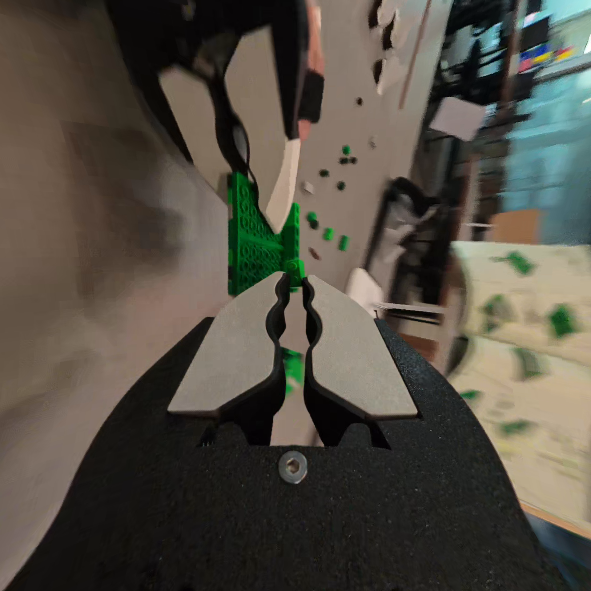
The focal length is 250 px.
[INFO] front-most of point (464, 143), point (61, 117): point (61, 117)
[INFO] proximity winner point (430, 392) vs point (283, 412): point (430, 392)
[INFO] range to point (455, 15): 2755 mm
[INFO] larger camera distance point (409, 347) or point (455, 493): point (409, 347)
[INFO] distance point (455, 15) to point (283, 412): 4439 mm
